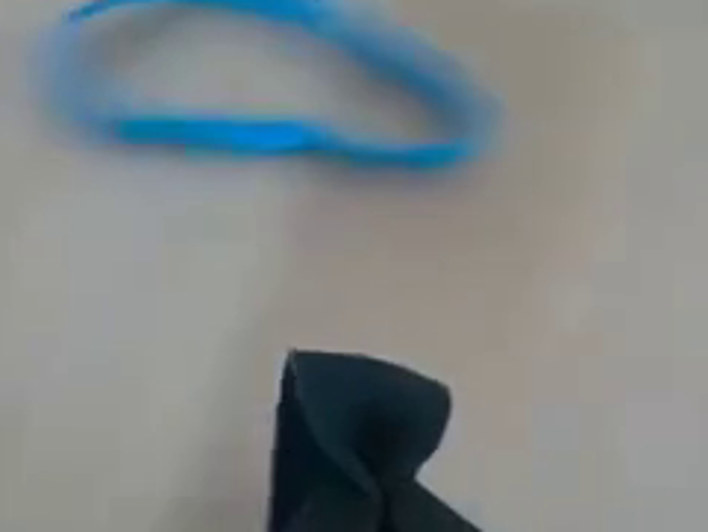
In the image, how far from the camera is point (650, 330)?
175 millimetres

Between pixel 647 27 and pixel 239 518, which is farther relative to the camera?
pixel 647 27

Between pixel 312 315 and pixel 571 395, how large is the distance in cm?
4.7

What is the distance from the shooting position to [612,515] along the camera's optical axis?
15.9 cm

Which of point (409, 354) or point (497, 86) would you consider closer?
point (409, 354)

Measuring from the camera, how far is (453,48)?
190mm

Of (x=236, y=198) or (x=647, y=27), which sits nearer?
(x=236, y=198)

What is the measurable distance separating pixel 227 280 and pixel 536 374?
55 millimetres

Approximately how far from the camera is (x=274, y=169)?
170 mm

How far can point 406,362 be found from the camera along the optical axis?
0.161 m

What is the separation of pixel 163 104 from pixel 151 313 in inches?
1.54

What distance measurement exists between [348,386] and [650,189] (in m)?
0.100

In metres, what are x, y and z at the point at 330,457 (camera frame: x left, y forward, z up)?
(0.003, 0.102, -0.021)

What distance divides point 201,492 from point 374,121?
7.5 cm

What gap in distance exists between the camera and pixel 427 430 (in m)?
0.110

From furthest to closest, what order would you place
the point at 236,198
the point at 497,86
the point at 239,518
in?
the point at 497,86 → the point at 236,198 → the point at 239,518

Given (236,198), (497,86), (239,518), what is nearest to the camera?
(239,518)

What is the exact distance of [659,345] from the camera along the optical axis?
175mm

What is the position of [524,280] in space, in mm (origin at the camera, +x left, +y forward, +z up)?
(-30, 173, -3)

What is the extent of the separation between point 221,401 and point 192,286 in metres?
0.020

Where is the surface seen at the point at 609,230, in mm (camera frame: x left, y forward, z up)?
(-47, 182, 6)

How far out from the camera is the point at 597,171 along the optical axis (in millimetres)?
186

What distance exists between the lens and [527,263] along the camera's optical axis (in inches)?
6.87
